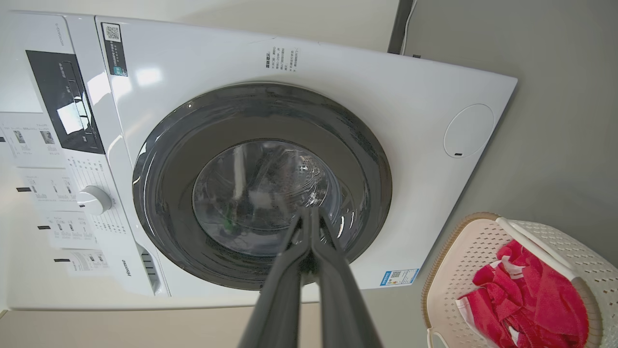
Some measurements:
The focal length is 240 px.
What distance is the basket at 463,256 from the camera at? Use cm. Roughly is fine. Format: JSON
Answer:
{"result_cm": 49}
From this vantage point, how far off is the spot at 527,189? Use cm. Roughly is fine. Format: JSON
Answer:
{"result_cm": 48}
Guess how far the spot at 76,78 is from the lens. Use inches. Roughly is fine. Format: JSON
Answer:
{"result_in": 15}
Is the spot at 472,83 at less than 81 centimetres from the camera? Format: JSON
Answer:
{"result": true}
